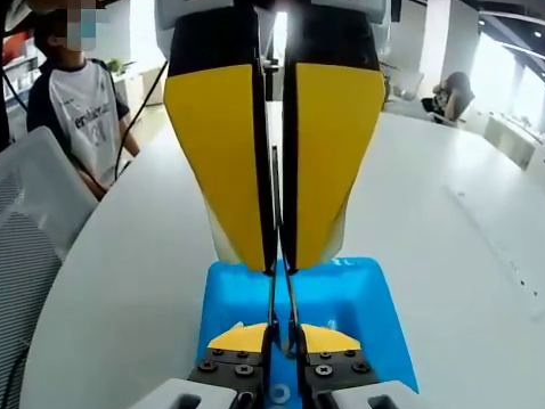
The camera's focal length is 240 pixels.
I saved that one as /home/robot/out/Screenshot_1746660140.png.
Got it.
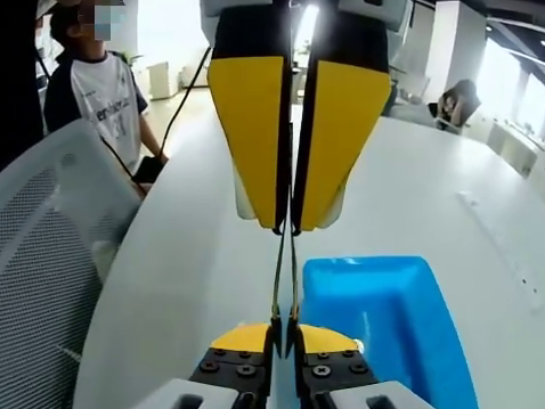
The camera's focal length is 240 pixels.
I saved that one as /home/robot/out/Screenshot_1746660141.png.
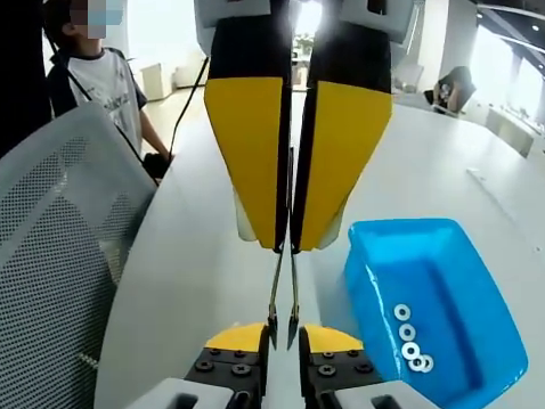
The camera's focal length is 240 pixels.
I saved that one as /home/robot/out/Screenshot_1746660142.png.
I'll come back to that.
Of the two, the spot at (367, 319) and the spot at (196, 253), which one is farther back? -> the spot at (196, 253)
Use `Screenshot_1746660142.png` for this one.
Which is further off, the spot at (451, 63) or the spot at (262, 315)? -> the spot at (451, 63)
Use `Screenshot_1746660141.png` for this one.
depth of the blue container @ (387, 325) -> 18.8 centimeters
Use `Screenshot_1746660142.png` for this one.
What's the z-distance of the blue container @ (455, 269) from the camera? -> 17.5 centimeters
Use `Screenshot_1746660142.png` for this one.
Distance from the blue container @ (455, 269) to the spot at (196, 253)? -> 25.4 centimeters
